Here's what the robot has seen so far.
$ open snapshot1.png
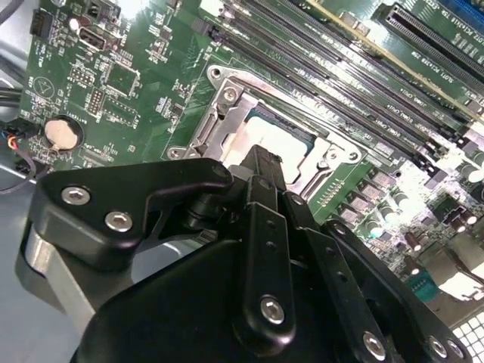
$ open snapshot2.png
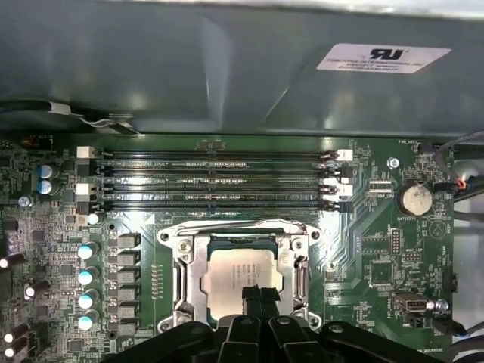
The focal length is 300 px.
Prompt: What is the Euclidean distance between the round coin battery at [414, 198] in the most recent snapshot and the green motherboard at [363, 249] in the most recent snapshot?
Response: 0.047 metres

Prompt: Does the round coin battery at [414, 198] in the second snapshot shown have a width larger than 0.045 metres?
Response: no

